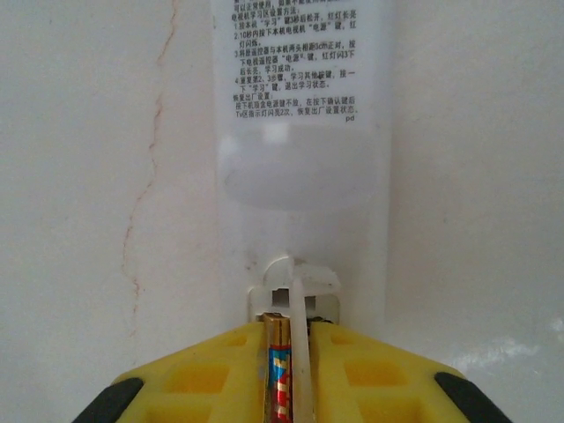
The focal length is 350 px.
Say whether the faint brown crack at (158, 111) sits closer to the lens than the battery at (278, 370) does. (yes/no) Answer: No
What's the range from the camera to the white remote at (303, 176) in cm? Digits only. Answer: 9.0
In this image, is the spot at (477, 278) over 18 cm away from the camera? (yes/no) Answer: No
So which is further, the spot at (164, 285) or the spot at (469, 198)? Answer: spot at (164, 285)
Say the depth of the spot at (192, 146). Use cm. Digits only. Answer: 11.4
